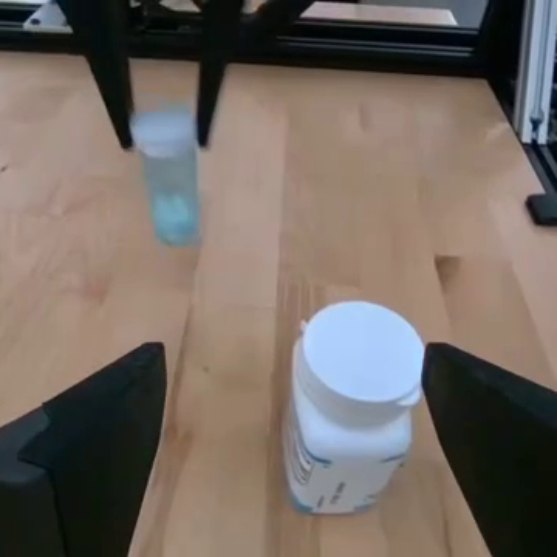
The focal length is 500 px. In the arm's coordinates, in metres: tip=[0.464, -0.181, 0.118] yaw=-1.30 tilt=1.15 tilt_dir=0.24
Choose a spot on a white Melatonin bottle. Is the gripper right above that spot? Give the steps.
White Melatonin bottle: at (355, 406)
Where the gripper would land: (251, 553)
Offset right in the picture ≈ 0.025 m
Offset up in the picture ≈ 0.015 m
Picture right, in the arm's axes = (cos(yaw), sin(yaw)) = (cos(-1.30), sin(-1.30)) = (0.267, -0.964)
Picture up, in the arm's axes = (-sin(yaw), cos(yaw)) = (0.964, 0.267)
Move = offset right × picture right + offset up × picture up = 0.025 × (0.267, -0.964) + 0.015 × (0.964, 0.267) = (0.021, -0.020) m
Goal = tip + move = (0.464, -0.181) + (0.021, -0.020) = (0.485, -0.201) m
Distance to move = √(0.021² + (-0.020)²) = 0.029 m
Lined up (within 0.02 m)? 0.029 ≥ 0.02, so no
